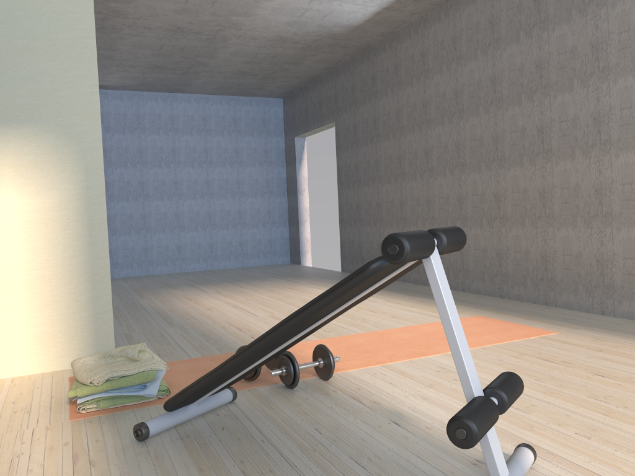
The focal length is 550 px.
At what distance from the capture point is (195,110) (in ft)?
28.2

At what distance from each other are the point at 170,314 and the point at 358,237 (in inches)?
119

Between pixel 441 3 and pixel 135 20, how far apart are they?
2.95 meters

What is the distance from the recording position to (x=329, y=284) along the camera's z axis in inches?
248

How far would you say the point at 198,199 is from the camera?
28.3ft

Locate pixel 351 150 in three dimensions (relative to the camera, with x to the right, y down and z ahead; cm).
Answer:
(44, -114, 712)

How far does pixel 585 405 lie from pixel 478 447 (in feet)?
2.04

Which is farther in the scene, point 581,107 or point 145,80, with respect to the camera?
point 145,80

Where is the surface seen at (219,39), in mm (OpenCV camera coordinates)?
(-1079, -2174, 6034)

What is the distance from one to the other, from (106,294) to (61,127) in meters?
0.97

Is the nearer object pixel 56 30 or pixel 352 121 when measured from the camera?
pixel 56 30

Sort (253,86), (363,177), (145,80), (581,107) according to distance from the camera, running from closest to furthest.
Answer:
1. (581,107)
2. (363,177)
3. (145,80)
4. (253,86)

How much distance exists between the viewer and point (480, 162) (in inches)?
194

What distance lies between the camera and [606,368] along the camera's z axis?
2652 millimetres

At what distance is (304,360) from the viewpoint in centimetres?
304

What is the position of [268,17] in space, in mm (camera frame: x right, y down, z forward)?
(-480, -2176, 5427)

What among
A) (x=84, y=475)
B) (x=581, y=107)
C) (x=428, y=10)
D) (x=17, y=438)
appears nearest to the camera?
(x=84, y=475)

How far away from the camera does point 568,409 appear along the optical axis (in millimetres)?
2149

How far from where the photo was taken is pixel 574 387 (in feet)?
7.87

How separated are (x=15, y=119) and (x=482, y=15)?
3.81 metres

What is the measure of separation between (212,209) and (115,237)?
151cm

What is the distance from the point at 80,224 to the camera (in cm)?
310
